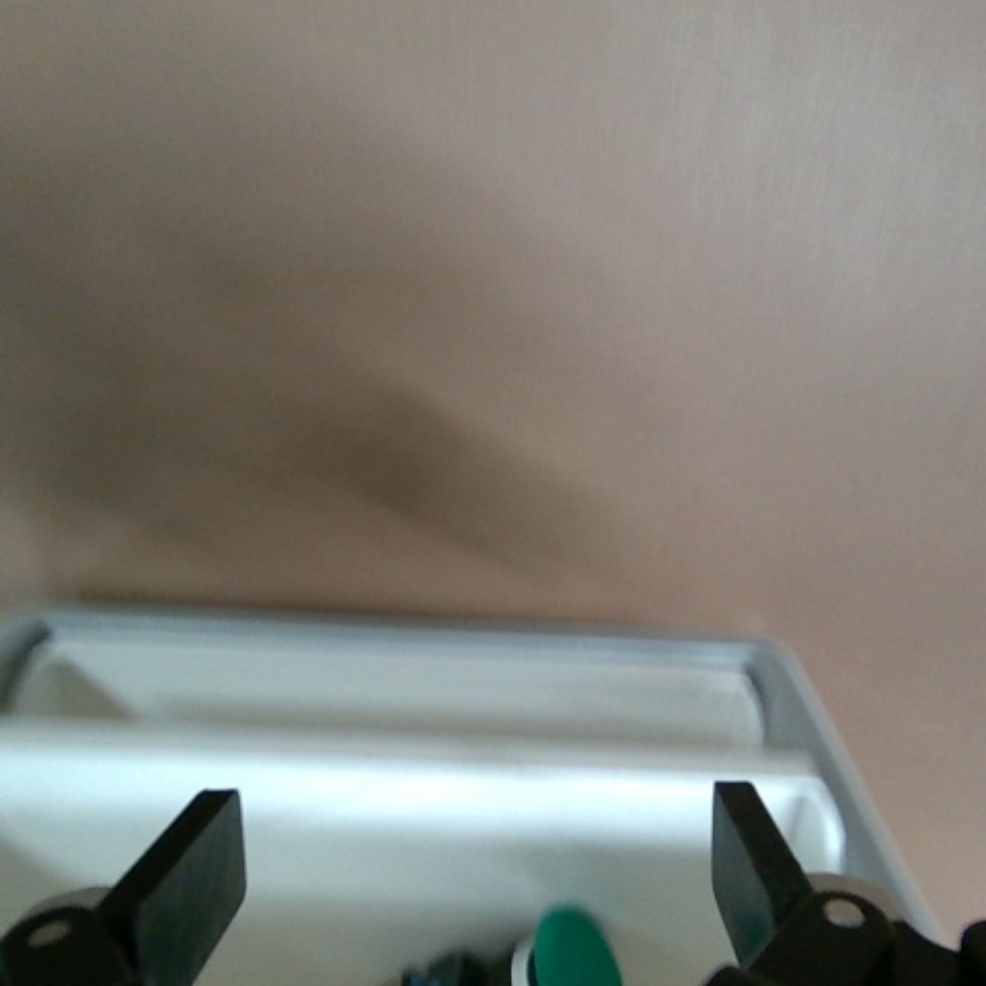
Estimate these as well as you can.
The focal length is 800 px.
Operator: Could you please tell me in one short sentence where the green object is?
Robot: The green object is inside the white container with the grey rim.
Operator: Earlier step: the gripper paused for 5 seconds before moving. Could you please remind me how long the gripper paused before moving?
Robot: 5 seconds
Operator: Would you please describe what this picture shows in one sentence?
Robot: Two black gripper jaws are held over a white, grey-rimmed container with a green object and a dark object partly visible inside, against a plain beige-pink surface.
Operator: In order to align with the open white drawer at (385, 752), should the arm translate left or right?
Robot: left
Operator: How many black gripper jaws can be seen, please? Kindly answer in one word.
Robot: Two
